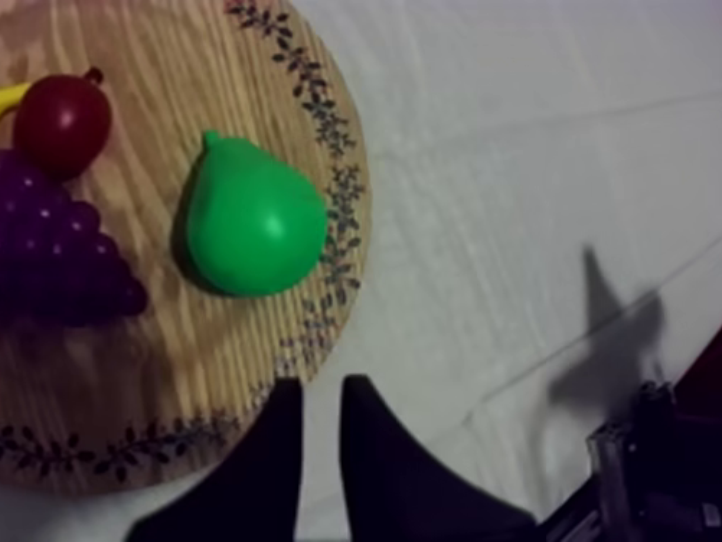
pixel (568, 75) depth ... 469 mm
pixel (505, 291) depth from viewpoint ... 400 mm
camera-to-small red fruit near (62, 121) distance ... 220 mm
